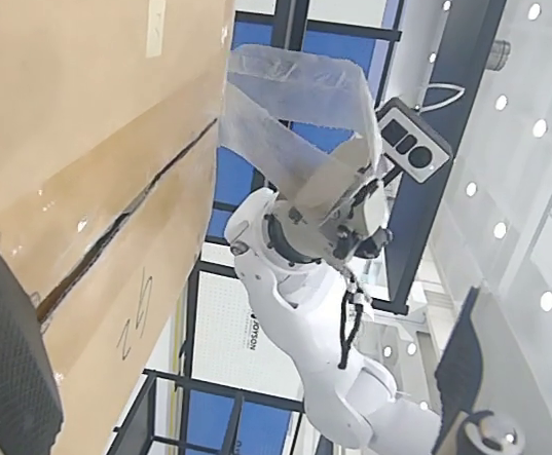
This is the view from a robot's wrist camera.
Input: Order the point at <219, 375> and the point at <24, 378> by distance to the camera: which is closest?
Output: Closer: the point at <24, 378>
Input: which one closer to camera, the point at <521, 135> or the point at <90, 138>?
Output: The point at <90, 138> is closest.
Input: If I'm looking through this camera, how far away is the point at <134, 175>? Roughly is fine.
Output: The depth is 0.2 m.
Input: camera to the point at <381, 58> distance pls
Roughly is fine.
Output: The camera is 2.9 m from the point at <381, 58>.
Input: distance from the point at <24, 378> to the point at <381, 58>? Roughly is fine.
Output: Just about 3.1 m.
Input: What's the camera depth reading for the point at <448, 243>? Roughly is fine.
Output: It's 6.4 m away.
